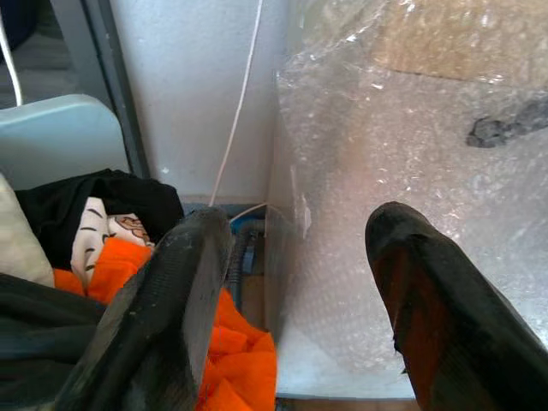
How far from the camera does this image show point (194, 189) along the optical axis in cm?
97.7

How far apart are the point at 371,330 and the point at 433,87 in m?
0.223

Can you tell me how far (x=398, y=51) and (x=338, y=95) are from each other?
4.3cm

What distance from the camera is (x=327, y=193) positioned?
26.4 cm

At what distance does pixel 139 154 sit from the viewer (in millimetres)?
853

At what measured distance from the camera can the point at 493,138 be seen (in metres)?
0.188

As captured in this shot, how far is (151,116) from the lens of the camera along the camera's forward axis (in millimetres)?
813

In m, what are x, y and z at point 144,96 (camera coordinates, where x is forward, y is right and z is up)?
(0.776, -0.298, 0.242)

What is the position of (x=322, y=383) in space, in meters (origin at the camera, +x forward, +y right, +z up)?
(0.633, 0.080, -0.323)

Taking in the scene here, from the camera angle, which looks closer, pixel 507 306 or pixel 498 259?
pixel 507 306

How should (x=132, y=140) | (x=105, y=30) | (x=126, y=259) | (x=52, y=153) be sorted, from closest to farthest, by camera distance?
(x=126, y=259) < (x=52, y=153) < (x=105, y=30) < (x=132, y=140)

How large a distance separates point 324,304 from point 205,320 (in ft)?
0.908

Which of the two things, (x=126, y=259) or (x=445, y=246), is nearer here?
(x=445, y=246)

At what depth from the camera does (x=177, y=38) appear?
0.686 metres

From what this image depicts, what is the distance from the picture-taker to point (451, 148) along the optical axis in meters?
0.195

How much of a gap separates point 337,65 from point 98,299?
0.689ft

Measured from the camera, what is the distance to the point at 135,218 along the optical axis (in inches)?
10.98

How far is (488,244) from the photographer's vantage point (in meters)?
0.235

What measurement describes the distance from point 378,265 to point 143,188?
10.37 inches

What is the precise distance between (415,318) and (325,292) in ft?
0.843

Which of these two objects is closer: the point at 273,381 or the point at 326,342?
the point at 273,381

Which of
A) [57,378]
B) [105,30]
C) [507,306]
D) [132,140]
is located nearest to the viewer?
[507,306]

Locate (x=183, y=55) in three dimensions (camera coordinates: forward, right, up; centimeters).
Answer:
(71.1, -19.3, 30.6)
